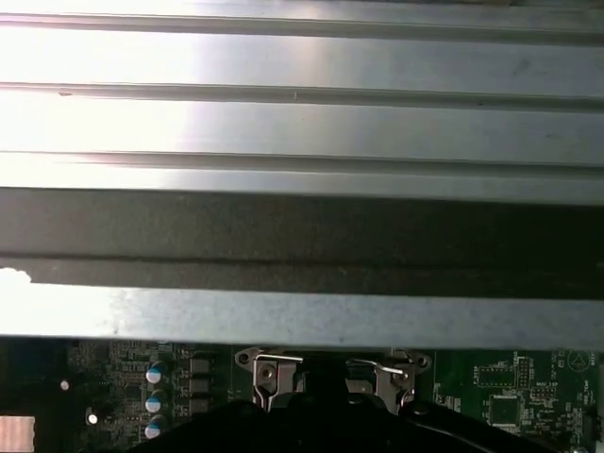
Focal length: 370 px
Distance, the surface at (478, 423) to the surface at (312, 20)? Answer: about 22.0 centimeters
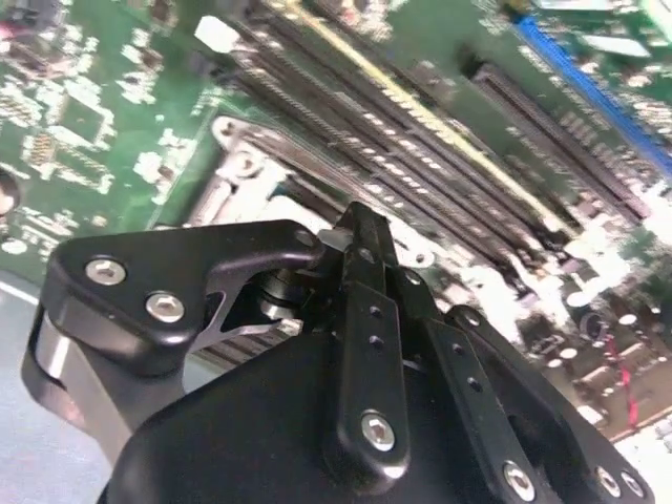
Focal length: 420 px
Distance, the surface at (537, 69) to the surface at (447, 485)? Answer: about 13.4 centimeters
